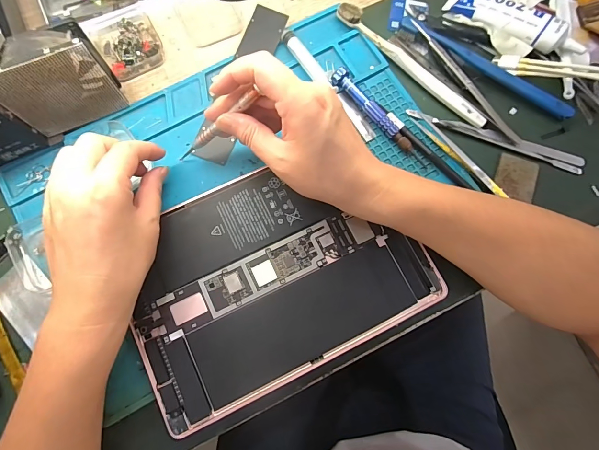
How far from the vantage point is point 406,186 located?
251 mm

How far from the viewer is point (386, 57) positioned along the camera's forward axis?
33.7 cm

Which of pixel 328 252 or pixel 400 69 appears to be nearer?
pixel 328 252

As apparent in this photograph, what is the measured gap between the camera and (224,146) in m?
0.32

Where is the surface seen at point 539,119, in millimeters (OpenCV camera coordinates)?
(234, -103, 329)

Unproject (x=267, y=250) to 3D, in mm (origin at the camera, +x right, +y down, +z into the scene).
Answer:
(-28, 22, 294)

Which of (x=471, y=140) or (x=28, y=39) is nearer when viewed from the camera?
(x=28, y=39)

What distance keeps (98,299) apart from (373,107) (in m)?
0.28

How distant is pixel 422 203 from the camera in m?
0.24

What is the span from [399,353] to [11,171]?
52.8 centimetres

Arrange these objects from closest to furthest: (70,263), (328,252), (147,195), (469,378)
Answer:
(70,263) < (147,195) < (328,252) < (469,378)

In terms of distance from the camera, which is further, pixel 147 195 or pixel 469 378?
pixel 469 378

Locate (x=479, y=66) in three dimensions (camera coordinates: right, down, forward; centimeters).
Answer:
(17.7, -15.7, 33.1)

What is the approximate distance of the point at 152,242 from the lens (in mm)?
253

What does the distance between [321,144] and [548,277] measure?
19.0 cm

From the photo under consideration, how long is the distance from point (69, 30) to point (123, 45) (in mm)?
78

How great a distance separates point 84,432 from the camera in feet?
0.72

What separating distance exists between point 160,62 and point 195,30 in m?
0.05

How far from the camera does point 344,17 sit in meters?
0.33

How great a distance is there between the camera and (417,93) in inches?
13.15

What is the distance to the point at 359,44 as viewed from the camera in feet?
1.12

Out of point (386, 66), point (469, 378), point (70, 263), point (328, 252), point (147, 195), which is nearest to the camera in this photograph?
point (70, 263)

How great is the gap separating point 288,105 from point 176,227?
15.1 cm
